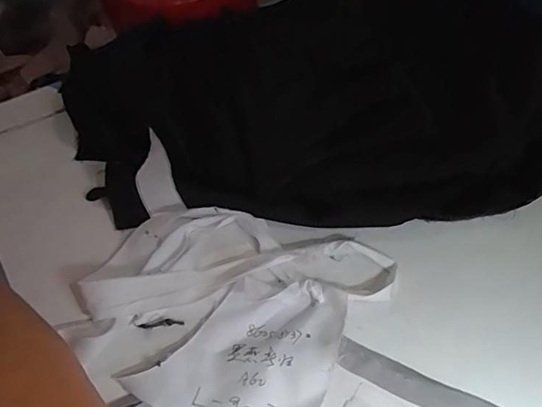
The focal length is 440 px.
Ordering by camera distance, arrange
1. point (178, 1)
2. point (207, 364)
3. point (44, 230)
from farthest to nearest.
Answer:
point (178, 1)
point (44, 230)
point (207, 364)

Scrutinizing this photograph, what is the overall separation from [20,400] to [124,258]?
0.122m

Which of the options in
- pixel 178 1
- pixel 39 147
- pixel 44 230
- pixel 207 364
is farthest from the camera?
pixel 178 1

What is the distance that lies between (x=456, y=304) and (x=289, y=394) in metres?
0.132

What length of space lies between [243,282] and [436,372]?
13.8 centimetres

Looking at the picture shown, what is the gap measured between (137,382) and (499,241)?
0.871ft

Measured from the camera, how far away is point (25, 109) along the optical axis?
1.339ft

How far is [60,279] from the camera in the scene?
0.315 m

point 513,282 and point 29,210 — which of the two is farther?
point 29,210

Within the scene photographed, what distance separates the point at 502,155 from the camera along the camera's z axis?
32.2 cm

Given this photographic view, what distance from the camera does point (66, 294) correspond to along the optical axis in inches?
12.16

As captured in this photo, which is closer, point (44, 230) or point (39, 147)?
point (44, 230)

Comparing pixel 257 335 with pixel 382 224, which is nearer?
pixel 257 335

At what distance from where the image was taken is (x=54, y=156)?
0.384m

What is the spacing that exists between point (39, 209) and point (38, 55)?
2.719 feet

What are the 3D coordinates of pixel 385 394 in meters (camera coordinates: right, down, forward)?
(0.070, 0.117, 0.257)

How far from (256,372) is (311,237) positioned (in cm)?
10.7

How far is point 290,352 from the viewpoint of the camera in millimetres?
266

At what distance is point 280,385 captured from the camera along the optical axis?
0.848ft

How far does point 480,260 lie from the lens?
0.308 m

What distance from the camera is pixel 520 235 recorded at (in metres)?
0.313

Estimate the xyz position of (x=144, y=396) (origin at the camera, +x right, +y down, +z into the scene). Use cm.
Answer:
(-7.4, 11.4, 25.9)

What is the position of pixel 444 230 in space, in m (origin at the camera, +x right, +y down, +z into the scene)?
(0.129, 0.021, 0.317)
